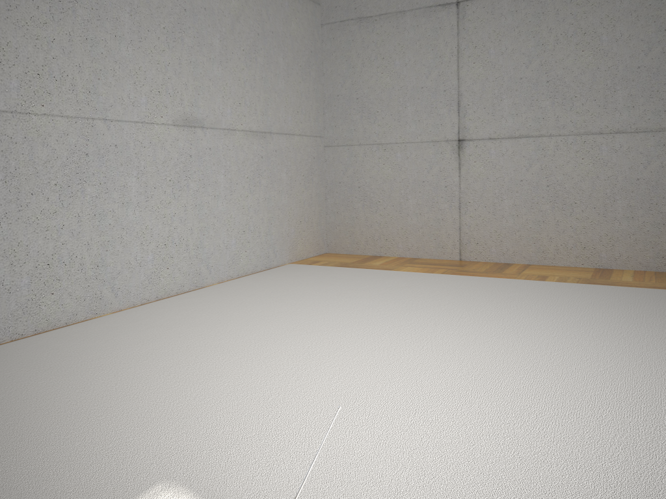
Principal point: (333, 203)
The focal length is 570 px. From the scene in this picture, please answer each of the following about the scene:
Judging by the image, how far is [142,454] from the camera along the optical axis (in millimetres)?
1741

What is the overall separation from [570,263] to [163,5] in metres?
3.74

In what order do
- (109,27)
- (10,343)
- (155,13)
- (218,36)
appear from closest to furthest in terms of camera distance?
(10,343)
(109,27)
(155,13)
(218,36)

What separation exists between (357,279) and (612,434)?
275 cm

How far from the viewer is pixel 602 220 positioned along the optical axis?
4.65 metres

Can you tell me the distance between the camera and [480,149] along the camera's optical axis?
508 centimetres

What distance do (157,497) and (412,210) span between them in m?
4.16

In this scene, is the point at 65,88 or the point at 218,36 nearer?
the point at 65,88

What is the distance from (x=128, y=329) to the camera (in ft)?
10.4

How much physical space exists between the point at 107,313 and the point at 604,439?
9.26ft

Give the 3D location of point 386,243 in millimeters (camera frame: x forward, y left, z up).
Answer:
(5576, -514, -392)

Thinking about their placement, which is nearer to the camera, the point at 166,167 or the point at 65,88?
the point at 65,88

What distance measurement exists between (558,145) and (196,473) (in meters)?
4.07

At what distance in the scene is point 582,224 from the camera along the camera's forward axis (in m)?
4.72

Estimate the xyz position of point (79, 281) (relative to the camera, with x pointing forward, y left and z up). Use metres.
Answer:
(3.34, 1.48, -0.45)

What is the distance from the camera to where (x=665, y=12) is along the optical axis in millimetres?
4348

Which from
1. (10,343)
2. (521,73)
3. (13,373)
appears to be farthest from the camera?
(521,73)

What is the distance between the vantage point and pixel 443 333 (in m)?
2.94

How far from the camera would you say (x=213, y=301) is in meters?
3.80

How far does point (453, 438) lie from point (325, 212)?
4157 mm

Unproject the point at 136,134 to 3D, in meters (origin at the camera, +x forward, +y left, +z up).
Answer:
(3.71, 1.26, 0.45)

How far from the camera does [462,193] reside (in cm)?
518

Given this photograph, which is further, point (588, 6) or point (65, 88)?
point (588, 6)
